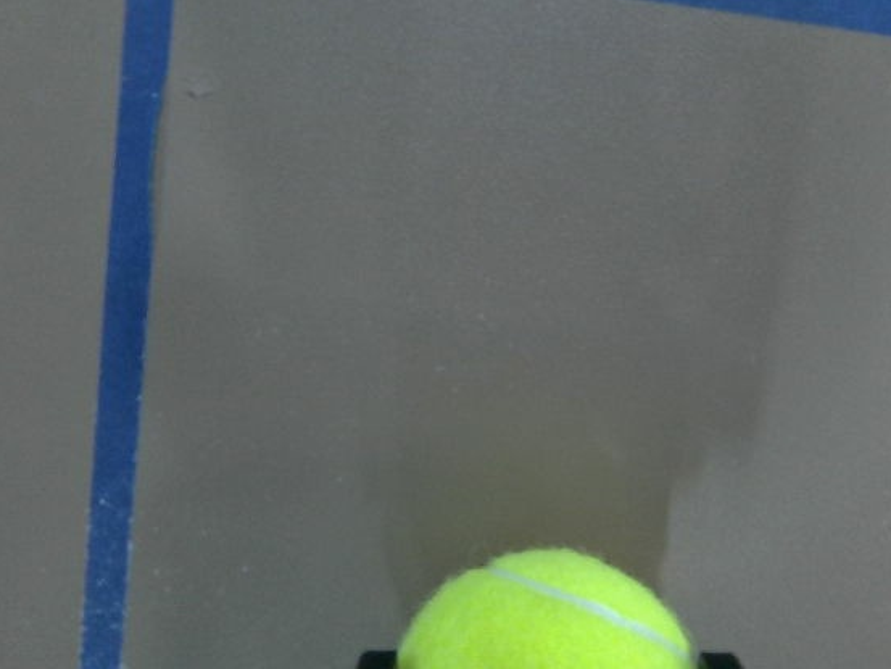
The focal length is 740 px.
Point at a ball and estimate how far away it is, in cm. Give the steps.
Location: (545, 608)
Opposite edges: (422, 608), (667, 608)
Apparent size = 667 - 422 = 245 px
True size ≈ 5.0 cm
Distance = focal length * true size / apparent size = 740 * 5.0 / 245 = 15.1 cm
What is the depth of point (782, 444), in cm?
18.2
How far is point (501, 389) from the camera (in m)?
0.177
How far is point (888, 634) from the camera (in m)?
0.192
